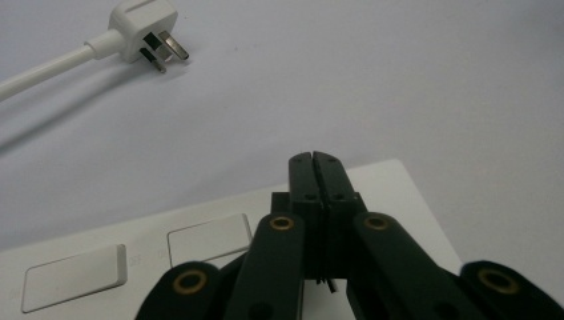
- If you stretched a string from the point at [277, 150] straight to the point at [427, 51], how long would it be?
a) 339 mm
b) 158 mm
c) 74 mm
- b
- Camera-wise, the point at [524, 154] or the point at [484, 39], which is closer?
a) the point at [524, 154]
b) the point at [484, 39]
- a
- Quick one: depth of the point at [222, 112]?
a) 171 mm
b) 300 mm
- a
- How much further away from here is the point at [427, 51] than the point at [357, 242]?
a) 160 mm
b) 239 mm
- a
